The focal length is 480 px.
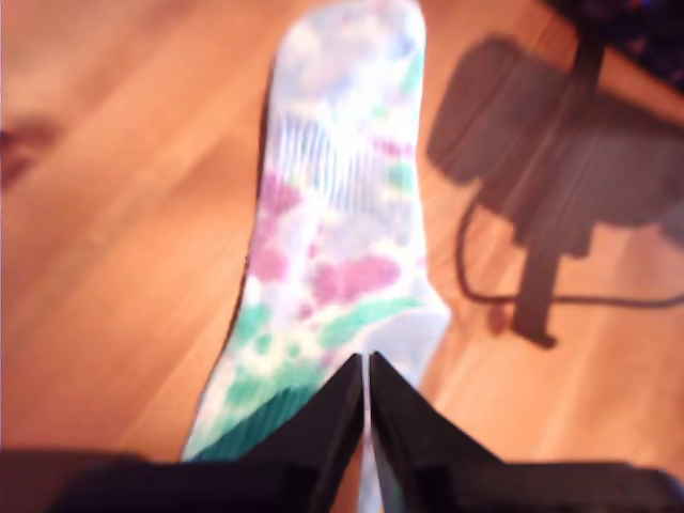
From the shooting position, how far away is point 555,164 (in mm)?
249

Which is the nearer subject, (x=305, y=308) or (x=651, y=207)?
(x=305, y=308)

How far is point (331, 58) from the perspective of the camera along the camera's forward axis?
0.216 metres

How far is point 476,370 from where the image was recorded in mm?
207

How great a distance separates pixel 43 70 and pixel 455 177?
18.5 cm

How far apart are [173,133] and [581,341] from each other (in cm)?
20.4

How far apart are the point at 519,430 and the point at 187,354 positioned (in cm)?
13.9

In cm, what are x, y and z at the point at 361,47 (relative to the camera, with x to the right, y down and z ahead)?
(0.3, -9.9, 22.0)

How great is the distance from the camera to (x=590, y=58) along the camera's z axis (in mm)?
276

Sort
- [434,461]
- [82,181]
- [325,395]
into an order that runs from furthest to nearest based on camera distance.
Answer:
[82,181]
[325,395]
[434,461]

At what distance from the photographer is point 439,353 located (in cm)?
20.6

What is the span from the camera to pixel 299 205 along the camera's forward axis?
201 millimetres

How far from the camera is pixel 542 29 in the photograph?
10.79 inches

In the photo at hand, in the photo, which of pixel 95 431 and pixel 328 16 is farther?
pixel 328 16

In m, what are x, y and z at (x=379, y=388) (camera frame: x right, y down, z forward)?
(0.006, 0.027, 0.107)

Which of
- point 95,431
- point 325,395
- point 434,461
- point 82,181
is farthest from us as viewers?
point 82,181

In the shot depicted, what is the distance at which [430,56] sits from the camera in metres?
0.250

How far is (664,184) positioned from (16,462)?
316 millimetres

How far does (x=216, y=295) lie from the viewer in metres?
0.191

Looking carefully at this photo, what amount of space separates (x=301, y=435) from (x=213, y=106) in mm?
170

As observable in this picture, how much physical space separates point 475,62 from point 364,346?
16.8 cm

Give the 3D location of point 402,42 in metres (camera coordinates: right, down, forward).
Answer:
(0.022, -0.103, 0.222)

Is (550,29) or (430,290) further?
(550,29)
